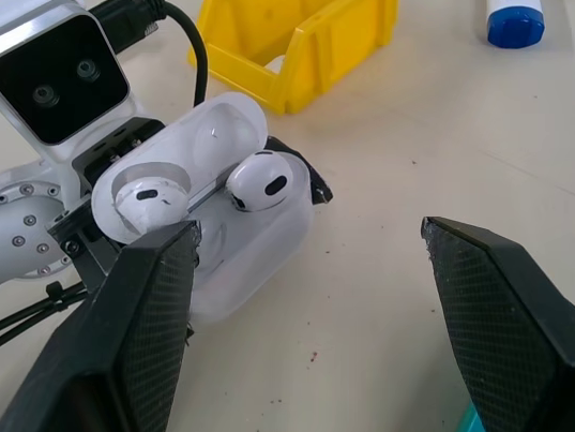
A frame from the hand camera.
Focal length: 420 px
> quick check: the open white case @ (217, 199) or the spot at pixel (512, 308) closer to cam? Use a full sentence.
Of the two, the open white case @ (217, 199) and the spot at pixel (512, 308), the one nearest the camera is the spot at pixel (512, 308).
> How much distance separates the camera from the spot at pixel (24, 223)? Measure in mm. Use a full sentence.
The depth of the spot at pixel (24, 223) is 215 millimetres.
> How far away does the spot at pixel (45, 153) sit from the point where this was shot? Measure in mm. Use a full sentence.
The camera is separated from the spot at pixel (45, 153) by 165 millimetres.
